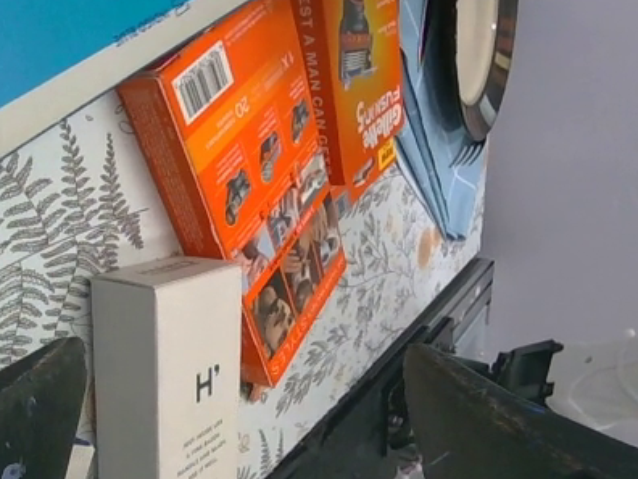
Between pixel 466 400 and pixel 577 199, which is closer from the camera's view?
pixel 466 400

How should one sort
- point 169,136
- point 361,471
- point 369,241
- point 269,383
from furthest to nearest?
point 361,471, point 369,241, point 269,383, point 169,136

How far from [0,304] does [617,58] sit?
2.441 feet

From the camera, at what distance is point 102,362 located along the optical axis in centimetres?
23.2

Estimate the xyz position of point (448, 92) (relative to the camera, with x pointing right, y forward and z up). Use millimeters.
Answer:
(112, 578, 128)

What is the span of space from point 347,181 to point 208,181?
0.13 m

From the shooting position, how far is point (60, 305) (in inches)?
8.65

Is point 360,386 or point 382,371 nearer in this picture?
point 360,386

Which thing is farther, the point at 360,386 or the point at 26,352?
the point at 360,386

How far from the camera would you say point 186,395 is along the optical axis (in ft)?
0.78

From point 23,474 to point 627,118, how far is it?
0.80m

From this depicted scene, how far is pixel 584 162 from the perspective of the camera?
80.0cm

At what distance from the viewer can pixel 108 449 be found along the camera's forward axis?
236 millimetres

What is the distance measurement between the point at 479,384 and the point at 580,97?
0.75 metres

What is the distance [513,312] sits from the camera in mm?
897

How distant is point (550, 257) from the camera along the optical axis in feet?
2.79

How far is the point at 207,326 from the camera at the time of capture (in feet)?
0.80

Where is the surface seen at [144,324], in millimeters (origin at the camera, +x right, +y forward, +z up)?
(-62, 219, -30)

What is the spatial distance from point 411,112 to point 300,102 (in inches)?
8.47

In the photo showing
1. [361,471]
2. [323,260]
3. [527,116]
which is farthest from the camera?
[527,116]

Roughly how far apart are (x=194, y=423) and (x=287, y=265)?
0.10m

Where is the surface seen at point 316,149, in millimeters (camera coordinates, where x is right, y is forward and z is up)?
(-2, 332, 46)

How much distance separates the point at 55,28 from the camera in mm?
164
